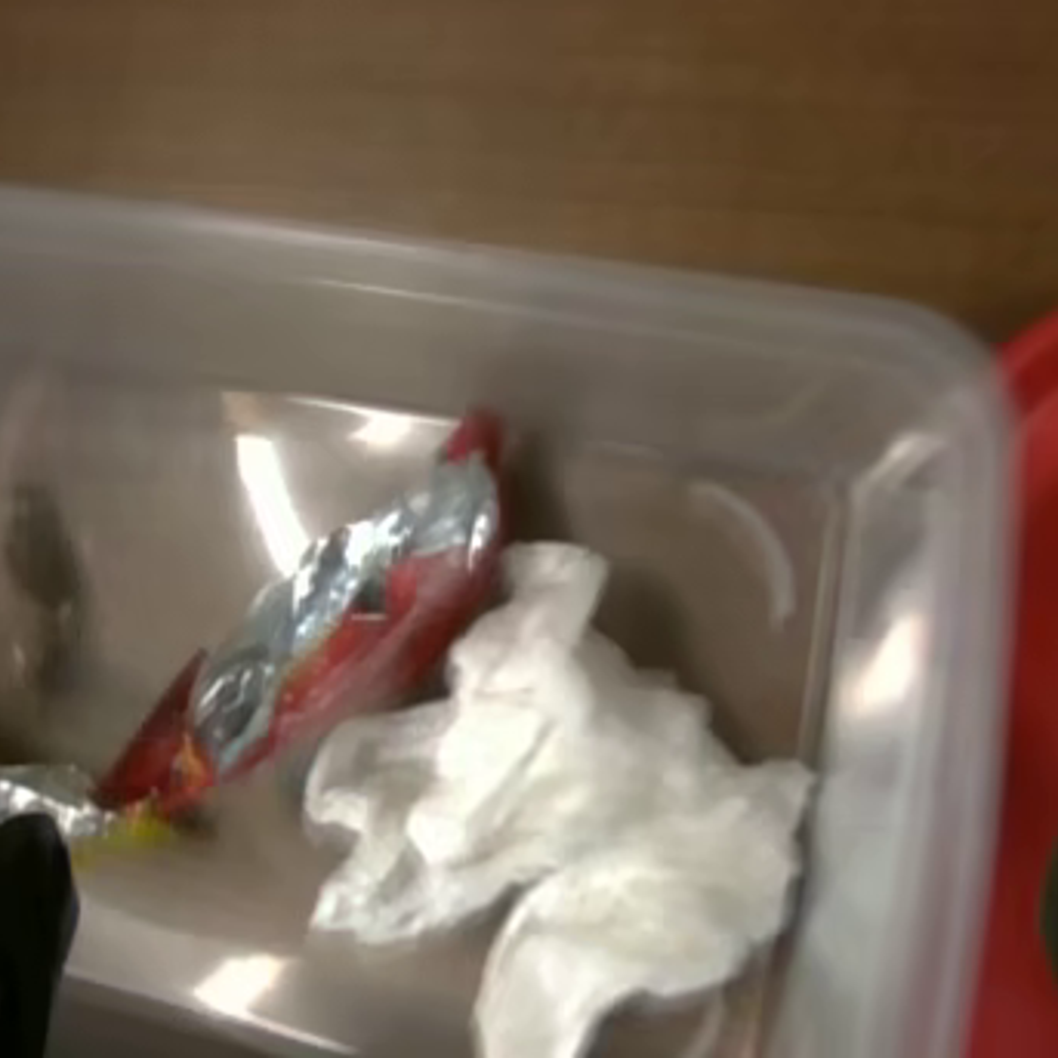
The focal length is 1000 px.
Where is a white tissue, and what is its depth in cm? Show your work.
Pixel: (553, 785)
Opposite edges: (419, 706), (708, 985)
Size in pixels = √((708 − 419)² + (985 − 706)²) = 402 px
Actual size ≈ 8.4 cm
Depth = focal length × actual size ÷ size in pixels = 1000 × 8.4 ÷ 402 = 20.9 cm
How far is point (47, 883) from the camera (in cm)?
9.0
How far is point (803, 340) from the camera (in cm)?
15.1
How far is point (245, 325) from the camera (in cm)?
26.1
